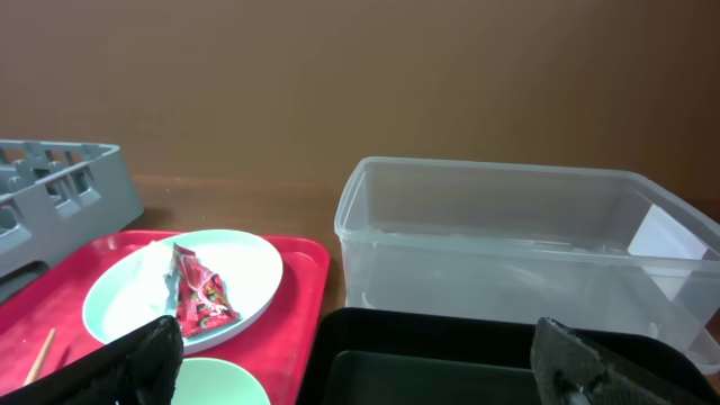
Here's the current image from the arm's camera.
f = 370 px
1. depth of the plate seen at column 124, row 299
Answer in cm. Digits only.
36.2
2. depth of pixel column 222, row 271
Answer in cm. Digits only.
40.7
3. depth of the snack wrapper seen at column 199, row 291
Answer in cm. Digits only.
36.1
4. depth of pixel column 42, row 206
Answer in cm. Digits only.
39.1
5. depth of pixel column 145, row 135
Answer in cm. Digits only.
63.9
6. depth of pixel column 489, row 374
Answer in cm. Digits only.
29.2
